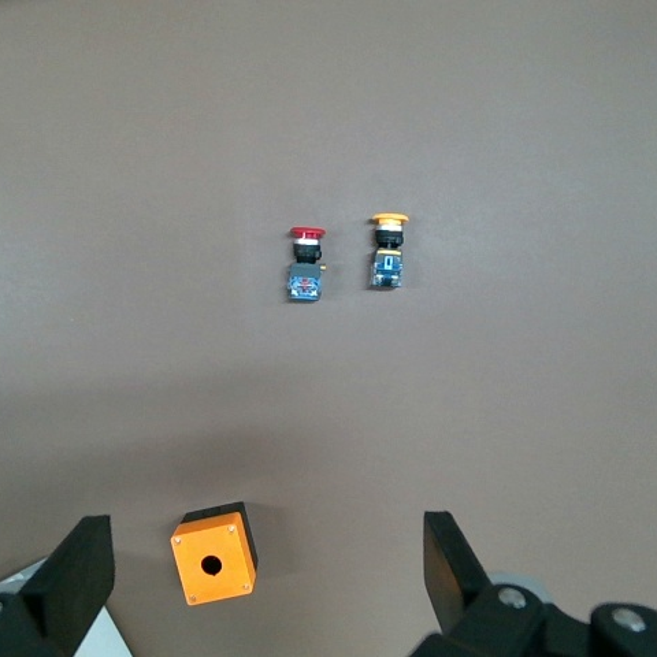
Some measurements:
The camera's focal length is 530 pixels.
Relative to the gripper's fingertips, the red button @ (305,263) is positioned two centimetres right, eight centimetres up and forty-two centimetres forward.
